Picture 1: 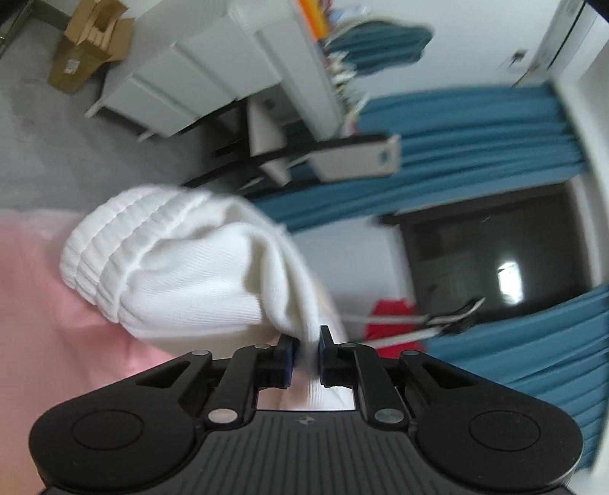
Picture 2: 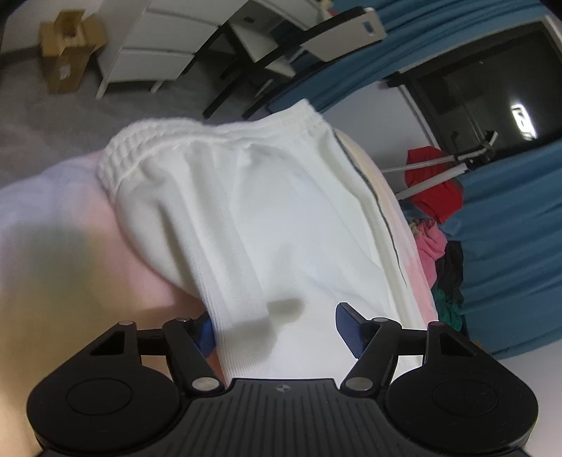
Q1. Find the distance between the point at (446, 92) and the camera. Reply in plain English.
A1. The estimated depth of the point at (446, 92) from the camera is 135.6 centimeters.

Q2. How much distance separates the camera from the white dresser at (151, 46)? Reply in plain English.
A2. The photo places the white dresser at (151, 46) at a depth of 68.7 centimeters.

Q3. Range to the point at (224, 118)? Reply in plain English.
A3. In camera coordinates, the point at (224, 118) has a depth of 137.3 centimeters.

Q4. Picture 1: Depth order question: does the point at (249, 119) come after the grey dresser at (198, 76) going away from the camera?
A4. yes

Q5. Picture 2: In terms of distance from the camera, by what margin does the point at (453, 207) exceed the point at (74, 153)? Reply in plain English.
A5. Subtracting the depth of the point at (74, 153) from that of the point at (453, 207) gives 57.9 centimeters.

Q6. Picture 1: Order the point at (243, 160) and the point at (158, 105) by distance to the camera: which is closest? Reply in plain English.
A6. When the point at (243, 160) and the point at (158, 105) are compared by distance to the camera, the closer is the point at (158, 105).

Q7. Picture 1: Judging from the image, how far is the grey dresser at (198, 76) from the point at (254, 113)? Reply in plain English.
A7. The estimated distance from the point at (254, 113) to the grey dresser at (198, 76) is 47.4 centimeters.

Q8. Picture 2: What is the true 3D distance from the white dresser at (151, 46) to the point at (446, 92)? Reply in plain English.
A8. Between the white dresser at (151, 46) and the point at (446, 92), the distance is 181.7 centimeters.

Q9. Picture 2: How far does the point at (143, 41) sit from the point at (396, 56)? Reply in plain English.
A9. The segment joining the point at (396, 56) and the point at (143, 41) has a length of 146.5 centimeters.

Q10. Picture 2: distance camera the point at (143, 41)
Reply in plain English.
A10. The photo places the point at (143, 41) at a depth of 63.6 centimeters.

